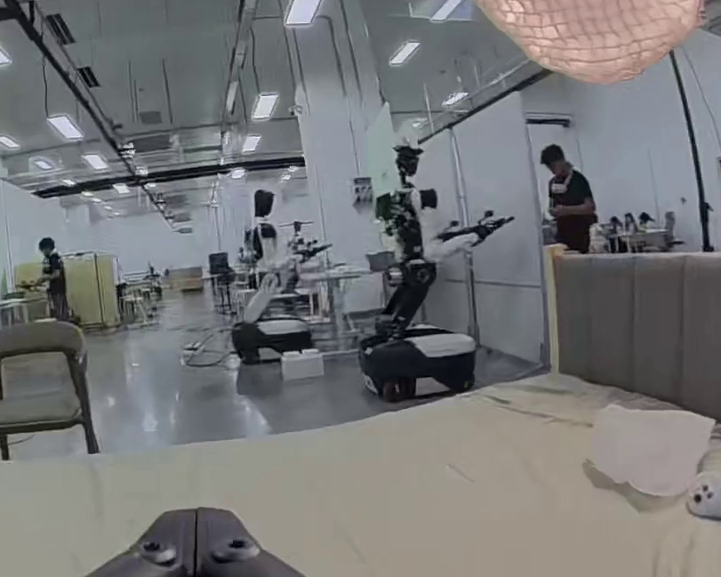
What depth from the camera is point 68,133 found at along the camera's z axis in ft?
22.059

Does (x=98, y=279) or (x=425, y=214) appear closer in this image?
(x=425, y=214)

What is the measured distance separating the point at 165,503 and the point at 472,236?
2.543 meters

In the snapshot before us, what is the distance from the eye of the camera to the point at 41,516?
750 mm

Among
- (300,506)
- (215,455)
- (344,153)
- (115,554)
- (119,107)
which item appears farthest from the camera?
(119,107)

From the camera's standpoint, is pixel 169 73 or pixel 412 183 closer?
pixel 412 183

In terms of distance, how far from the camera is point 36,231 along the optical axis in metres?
6.740

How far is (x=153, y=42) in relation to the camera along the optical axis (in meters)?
7.233

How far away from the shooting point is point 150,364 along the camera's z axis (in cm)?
484.2

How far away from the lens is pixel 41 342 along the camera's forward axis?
183.9 cm

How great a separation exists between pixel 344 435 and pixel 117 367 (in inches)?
169.77

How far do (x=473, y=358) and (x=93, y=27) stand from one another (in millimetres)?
7293

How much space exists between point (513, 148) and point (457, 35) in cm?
651.8

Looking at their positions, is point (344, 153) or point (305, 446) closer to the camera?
point (305, 446)

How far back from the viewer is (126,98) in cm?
788.7

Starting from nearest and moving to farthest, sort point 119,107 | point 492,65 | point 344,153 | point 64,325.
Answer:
point 64,325, point 344,153, point 119,107, point 492,65

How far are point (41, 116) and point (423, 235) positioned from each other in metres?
7.189

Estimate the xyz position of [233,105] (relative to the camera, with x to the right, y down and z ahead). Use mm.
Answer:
(-2000, -3105, 7948)

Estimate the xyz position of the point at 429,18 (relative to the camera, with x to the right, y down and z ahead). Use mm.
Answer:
(1429, -4446, 7830)

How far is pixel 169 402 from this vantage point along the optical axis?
11.043 feet

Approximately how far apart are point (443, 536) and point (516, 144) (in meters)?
2.909

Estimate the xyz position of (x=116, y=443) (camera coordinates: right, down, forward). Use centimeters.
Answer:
(-136.3, 91.3, 256.3)

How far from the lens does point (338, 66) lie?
658.0 cm
